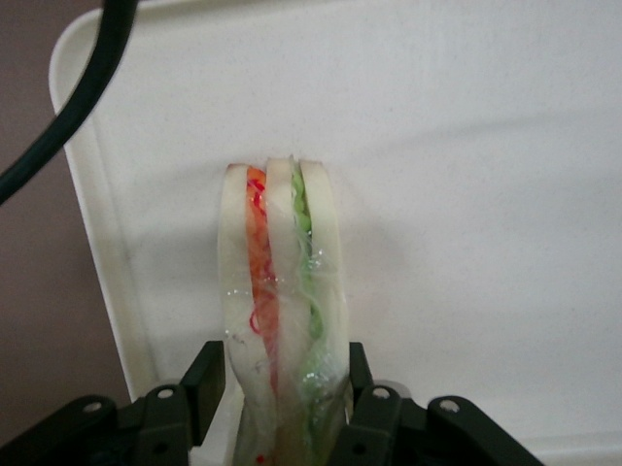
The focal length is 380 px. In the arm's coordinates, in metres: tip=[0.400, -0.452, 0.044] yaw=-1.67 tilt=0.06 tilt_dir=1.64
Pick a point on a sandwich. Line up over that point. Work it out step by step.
Sandwich: pixel (279, 291)
Spot straight below the gripper: (285, 358)
Gap right in the image ~ 0.001 m
Gap up in the image ~ 0.036 m
Image right, in the arm's axes = (cos(yaw), sin(yaw)) = (cos(-1.67), sin(-1.67)) = (-0.099, -0.995)
Image up, in the arm's axes = (-sin(yaw), cos(yaw)) = (0.995, -0.099)
Move = gap right * image right + gap up * image up = 0.001 * (-0.099, -0.995) + 0.036 * (0.995, -0.099) = (0.036, -0.005) m
Goal = tip + move = (0.400, -0.452) + (0.036, -0.005) = (0.436, -0.457) m
Distance to move = sqrt(0.036**2 + (-0.005)**2) = 0.036 m
Lined up before moving (within 0.02 m)? 0.036 >= 0.02, so no
